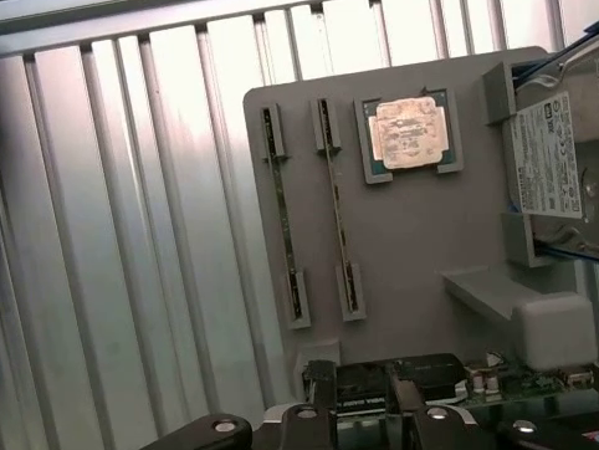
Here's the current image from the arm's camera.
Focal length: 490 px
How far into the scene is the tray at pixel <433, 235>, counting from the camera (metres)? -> It's 0.326 metres away.
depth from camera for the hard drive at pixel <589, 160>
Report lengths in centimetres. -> 21.4 centimetres, roughly.
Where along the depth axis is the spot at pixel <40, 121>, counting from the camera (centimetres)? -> That's 35.0 centimetres.
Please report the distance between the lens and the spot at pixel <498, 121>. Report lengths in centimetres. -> About 30.9 centimetres from the camera.
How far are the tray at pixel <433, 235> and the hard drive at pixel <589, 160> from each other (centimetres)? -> My estimate is 12.5 centimetres.
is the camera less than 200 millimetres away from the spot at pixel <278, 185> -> No
